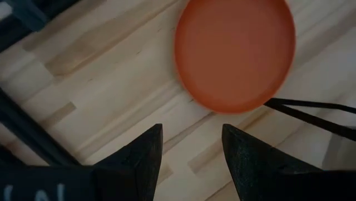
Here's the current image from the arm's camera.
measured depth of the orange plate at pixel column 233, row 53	11in
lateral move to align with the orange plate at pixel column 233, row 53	right by 3in
